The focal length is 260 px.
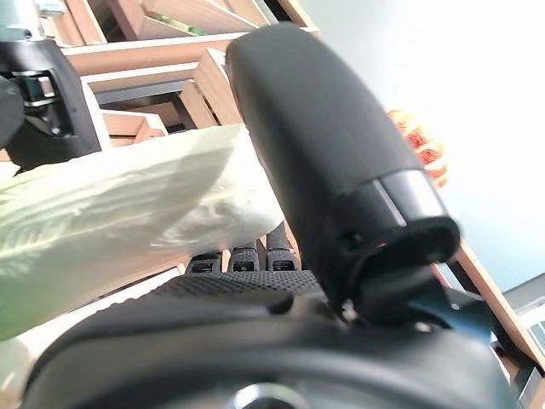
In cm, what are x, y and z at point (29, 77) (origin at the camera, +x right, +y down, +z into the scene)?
(-15.7, -8.1, 16.8)

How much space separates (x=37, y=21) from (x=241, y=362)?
25.4 cm

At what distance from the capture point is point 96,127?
8.52 inches

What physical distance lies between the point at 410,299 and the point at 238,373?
3.9cm

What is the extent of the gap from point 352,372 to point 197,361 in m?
0.028

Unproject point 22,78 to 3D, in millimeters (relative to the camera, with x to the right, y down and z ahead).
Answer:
(-159, -79, 166)

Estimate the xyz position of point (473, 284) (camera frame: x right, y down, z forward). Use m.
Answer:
(0.513, 0.211, 0.649)

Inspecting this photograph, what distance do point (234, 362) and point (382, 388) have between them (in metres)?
0.026

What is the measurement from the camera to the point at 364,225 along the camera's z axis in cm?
5.4

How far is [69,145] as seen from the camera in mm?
200

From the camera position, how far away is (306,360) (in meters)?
0.047

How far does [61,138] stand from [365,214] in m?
0.232

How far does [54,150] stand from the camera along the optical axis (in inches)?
7.99

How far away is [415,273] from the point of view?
0.059 m

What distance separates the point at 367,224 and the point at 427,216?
0.012m

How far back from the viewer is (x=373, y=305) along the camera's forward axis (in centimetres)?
5.8

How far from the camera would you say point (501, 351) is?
652 mm

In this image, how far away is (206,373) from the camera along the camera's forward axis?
0.047m
